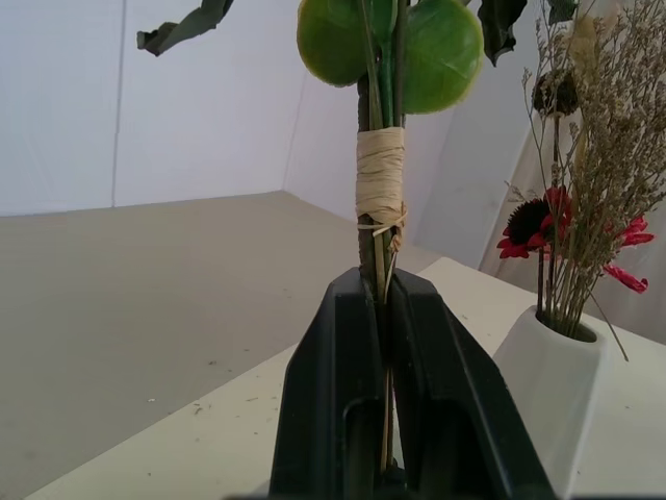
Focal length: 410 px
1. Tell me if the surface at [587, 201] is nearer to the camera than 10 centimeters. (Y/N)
N
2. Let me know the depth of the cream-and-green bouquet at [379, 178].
Approx. 9.0 centimeters
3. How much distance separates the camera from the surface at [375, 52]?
Approx. 9.3 centimeters
